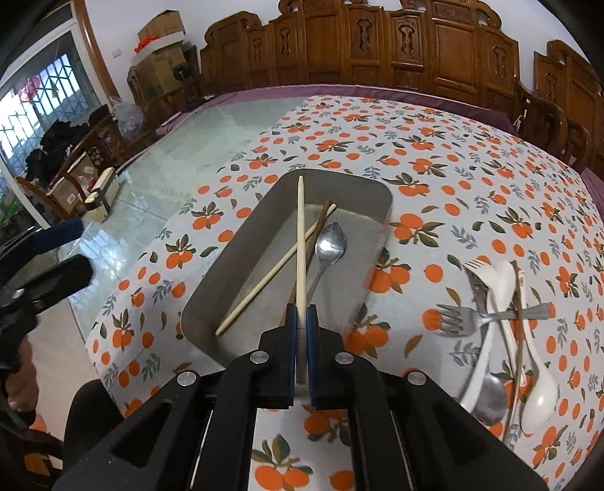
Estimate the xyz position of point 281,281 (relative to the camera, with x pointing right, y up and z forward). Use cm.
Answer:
(-1.9, -2.6, 23.0)

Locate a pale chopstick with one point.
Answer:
(300, 234)

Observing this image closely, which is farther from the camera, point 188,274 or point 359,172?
point 359,172

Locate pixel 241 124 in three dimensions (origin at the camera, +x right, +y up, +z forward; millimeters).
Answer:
(-156, 344, 532)

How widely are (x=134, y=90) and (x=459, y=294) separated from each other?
2.318 meters

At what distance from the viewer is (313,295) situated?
21.5 cm

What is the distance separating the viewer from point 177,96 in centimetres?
126.7

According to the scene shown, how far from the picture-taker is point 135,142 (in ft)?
4.077

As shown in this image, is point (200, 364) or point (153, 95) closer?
point (200, 364)

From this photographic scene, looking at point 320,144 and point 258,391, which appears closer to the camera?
point 258,391

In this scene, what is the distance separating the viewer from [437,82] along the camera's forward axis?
0.739 metres

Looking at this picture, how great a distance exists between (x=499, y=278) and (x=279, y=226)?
0.249 meters

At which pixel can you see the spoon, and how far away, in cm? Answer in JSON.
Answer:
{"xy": [330, 244], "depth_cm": 22.6}

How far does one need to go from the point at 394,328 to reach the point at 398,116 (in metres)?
0.459

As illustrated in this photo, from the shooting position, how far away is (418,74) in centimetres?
76.6

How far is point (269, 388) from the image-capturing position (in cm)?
6.8

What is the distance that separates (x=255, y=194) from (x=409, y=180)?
0.723ft

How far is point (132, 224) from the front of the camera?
1.230ft

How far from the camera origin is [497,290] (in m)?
0.162
